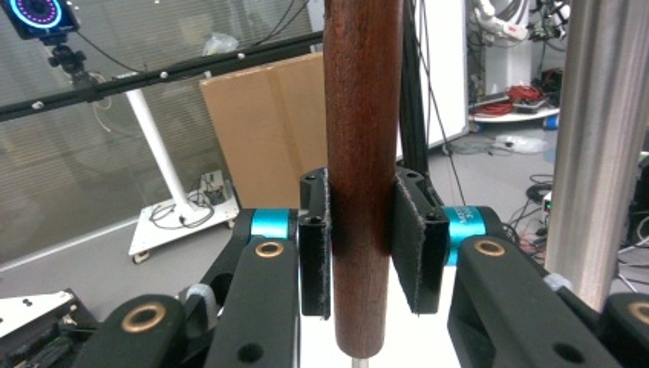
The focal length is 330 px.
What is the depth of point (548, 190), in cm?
178.8
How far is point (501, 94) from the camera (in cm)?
275.4
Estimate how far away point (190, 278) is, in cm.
176.1
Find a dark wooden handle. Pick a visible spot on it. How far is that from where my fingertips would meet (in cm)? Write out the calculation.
Where the fingertips would meet: pixel (350, 202), depth ≈ 11.2 cm
Dark wooden handle: pixel (362, 154), depth ≈ 9.1 cm
Forward = object depth - fingertip depth = 9.1 - 11.2 = -2.1 cm
Right of the fingertips ≈ 0.1 cm
Down from the fingertips ≈ -1.5 cm
Straight-line distance = √(forward² + right² + down²) = √((-2.1)² + 0.1² + (-1.5)²) = 2.6 cm
